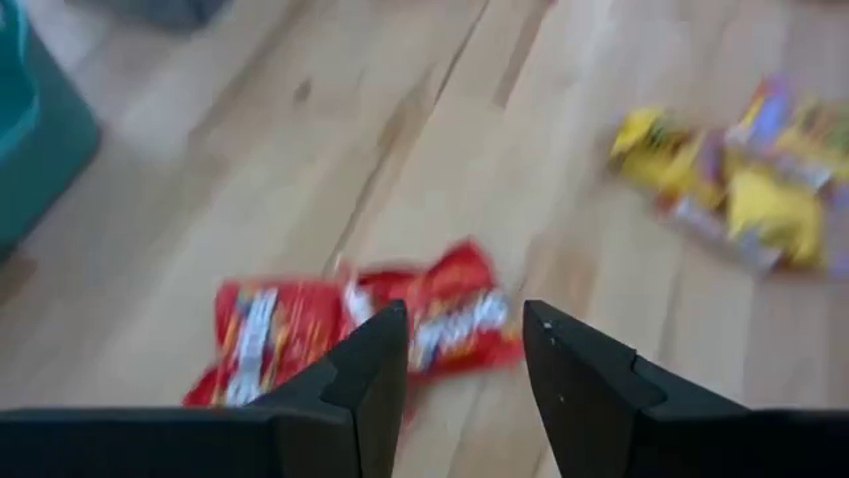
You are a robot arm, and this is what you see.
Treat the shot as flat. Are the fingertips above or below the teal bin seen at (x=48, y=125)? below
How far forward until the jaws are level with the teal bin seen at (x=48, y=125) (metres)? approximately 0.13 metres
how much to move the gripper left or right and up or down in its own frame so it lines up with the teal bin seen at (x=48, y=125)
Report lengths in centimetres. left: 20 centimetres, up: 4 centimetres
